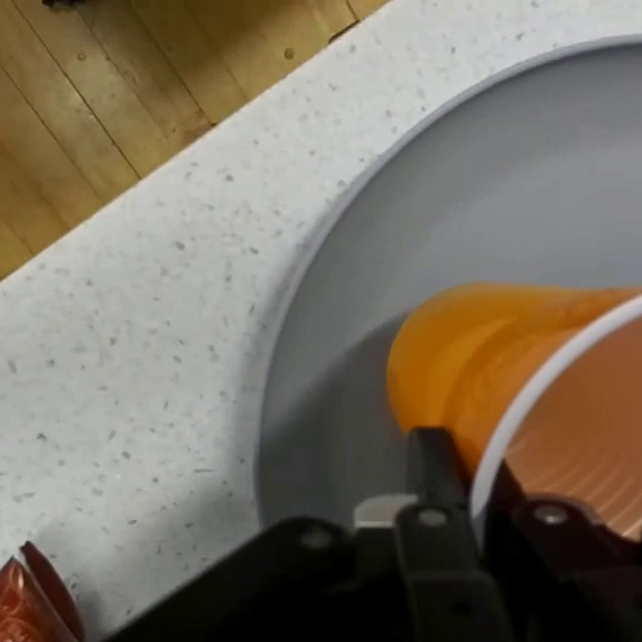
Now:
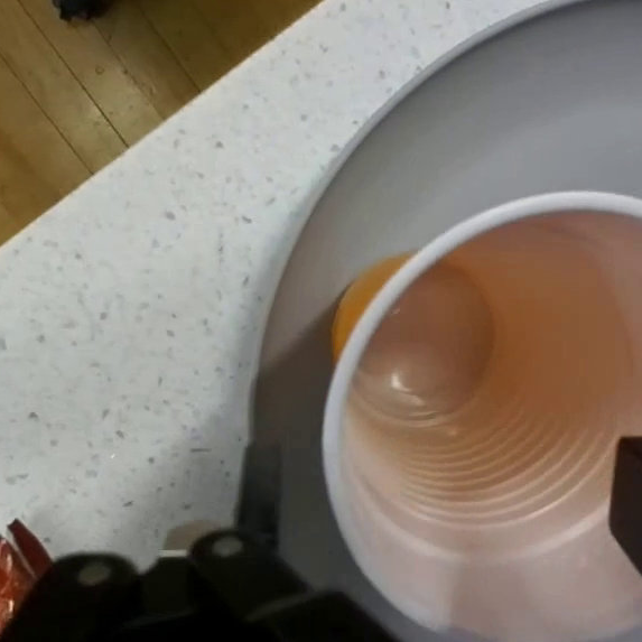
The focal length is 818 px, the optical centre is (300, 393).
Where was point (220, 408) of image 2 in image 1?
[223, 430]
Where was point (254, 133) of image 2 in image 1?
[264, 168]
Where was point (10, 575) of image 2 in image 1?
[22, 595]
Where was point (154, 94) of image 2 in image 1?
[136, 83]
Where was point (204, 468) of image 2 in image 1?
[206, 489]
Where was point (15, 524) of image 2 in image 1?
[26, 545]
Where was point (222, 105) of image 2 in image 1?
[233, 140]
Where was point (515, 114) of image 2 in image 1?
[516, 155]
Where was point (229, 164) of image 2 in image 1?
[238, 196]
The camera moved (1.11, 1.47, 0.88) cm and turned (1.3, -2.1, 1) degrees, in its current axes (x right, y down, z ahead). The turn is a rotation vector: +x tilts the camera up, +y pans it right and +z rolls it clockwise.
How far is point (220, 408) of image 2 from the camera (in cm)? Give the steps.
Same point in image 1: (223, 430)
Lens distortion: small
Without the rotation = (223, 430) rotated by (-1.3, 2.1, -1) degrees = (254, 450)
Shift in y = 450 - 408 = 42 px
Pixels from centre = 450 - 393 = 57 px
Depth = (focal length × move down - pixels from centre × move ahead) / shift = (818 × 1.47 - 57 × 0.88) / 42 = (1202.46 - 50.16) / 42 = 1152.3 / 42 = 27.4 cm
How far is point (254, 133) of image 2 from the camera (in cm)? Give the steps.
Same point in image 1: (264, 168)
Lens distortion: small
Without the rotation = (264, 168) rotated by (-1.3, 2.1, -1) degrees = (290, 188)
Shift in y = 188 - 133 = 55 px
Pixels from centre = 188 - 393 = -205 px
Depth = (focal length × move down - pixels from centre × move ahead) / shift = (818 × 1.47 - (-205) × 0.88) / 55 = (1202.46 - (-180.4)) / 55 = 1382.86 / 55 = 25.1 cm
